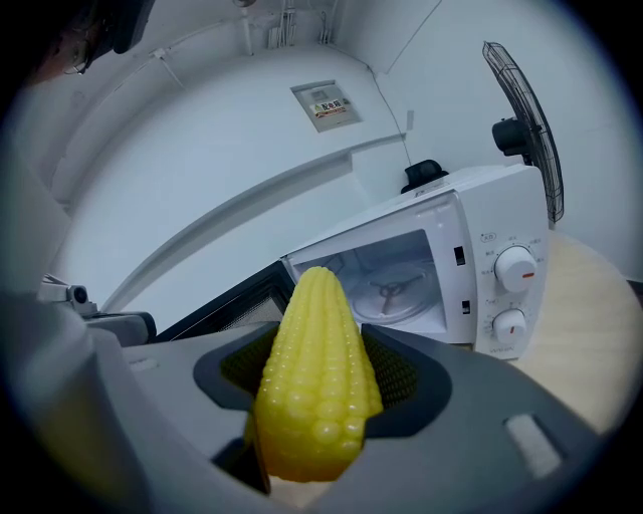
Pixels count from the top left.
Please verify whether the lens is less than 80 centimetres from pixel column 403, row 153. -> No.
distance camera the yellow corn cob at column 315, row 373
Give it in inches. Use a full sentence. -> The yellow corn cob at column 315, row 373 lies at roughly 2.2 inches from the camera.
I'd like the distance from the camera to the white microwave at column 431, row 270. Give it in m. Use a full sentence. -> From where the picture was taken, the white microwave at column 431, row 270 is about 0.339 metres away.
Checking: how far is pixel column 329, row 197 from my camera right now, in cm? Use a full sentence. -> In camera coordinates, pixel column 329, row 197 has a depth of 121.6 centimetres.
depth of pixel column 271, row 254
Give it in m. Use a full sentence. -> Measured from the camera, pixel column 271, row 254 is 1.158 metres away.
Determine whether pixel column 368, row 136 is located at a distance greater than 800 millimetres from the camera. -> Yes.
